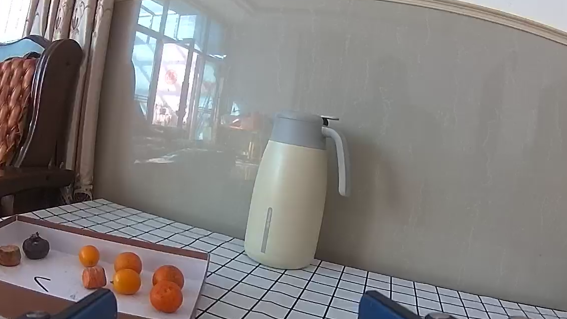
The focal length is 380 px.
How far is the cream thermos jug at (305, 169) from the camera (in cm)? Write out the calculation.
True span ≈ 27.2 cm
Edges: (282, 267), (319, 116)
Span in pixels = √((319 − 282)² + (267 − 116)²) = 155 px
Distance = focal length × true span ÷ span in pixels = 380 × 27.2 ÷ 155 = 66.7 cm
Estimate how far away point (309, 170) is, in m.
0.632
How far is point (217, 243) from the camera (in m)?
0.746
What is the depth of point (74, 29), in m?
0.890
